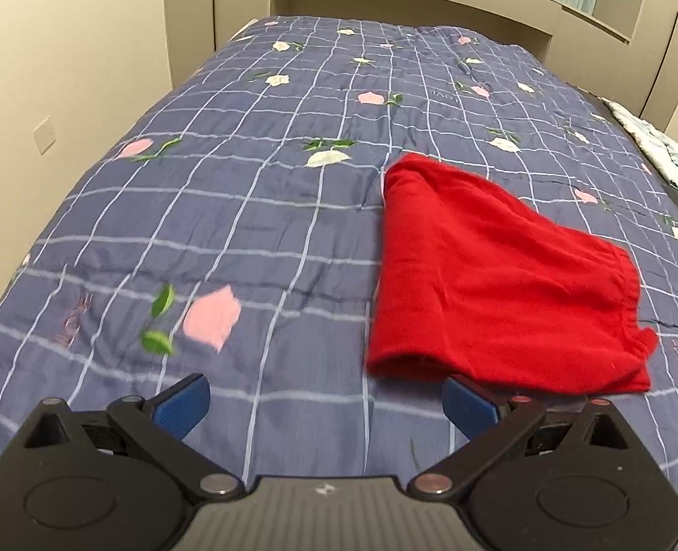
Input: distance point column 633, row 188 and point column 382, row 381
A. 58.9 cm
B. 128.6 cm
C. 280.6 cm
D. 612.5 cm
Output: A
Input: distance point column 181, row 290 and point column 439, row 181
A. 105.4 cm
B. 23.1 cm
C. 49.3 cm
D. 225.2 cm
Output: B
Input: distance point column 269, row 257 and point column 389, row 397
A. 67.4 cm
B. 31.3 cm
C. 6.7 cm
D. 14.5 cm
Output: D
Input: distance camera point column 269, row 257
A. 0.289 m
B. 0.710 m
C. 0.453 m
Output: A
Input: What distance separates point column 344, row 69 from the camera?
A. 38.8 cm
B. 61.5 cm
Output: B
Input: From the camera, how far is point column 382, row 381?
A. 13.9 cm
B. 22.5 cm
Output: B
